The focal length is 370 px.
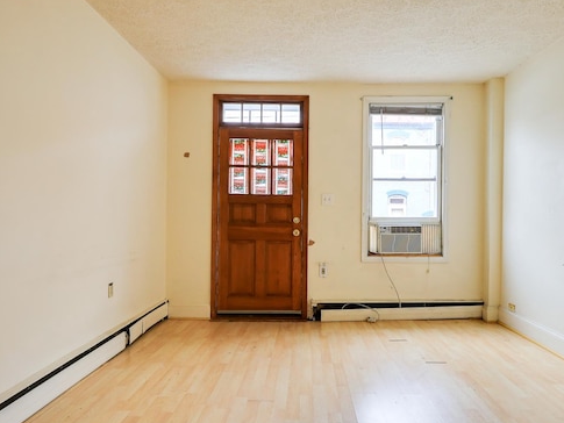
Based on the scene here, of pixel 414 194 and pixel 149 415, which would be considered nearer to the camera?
pixel 149 415

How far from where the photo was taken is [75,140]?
2372mm

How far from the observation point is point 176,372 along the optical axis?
8.34 ft

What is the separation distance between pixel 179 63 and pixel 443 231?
3.19m

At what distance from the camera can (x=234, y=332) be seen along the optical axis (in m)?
3.46

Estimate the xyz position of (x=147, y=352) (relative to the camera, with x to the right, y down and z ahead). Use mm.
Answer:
(-1069, 1124, 2935)

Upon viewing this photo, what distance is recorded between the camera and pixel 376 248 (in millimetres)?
3983

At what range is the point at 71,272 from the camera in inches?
91.3

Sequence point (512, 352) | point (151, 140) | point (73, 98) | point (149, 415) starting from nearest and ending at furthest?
1. point (149, 415)
2. point (73, 98)
3. point (512, 352)
4. point (151, 140)

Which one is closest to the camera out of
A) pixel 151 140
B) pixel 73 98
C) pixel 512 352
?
pixel 73 98

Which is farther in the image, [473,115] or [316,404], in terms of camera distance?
[473,115]

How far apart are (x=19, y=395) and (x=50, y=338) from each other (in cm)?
33

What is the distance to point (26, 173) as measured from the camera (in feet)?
6.38

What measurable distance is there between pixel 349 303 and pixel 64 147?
295 centimetres

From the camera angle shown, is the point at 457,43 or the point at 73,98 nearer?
the point at 73,98

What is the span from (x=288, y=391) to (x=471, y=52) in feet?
10.2

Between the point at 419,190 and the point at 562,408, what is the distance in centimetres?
241

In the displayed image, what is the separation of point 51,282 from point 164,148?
2.13 meters

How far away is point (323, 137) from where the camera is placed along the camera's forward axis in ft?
13.1

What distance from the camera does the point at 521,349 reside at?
117 inches

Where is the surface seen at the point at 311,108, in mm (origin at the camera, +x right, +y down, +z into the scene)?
(319, -1111, 3996)

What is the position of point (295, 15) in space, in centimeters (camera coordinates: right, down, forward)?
(10, -137, 260)

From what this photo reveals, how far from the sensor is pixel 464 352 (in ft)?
9.47
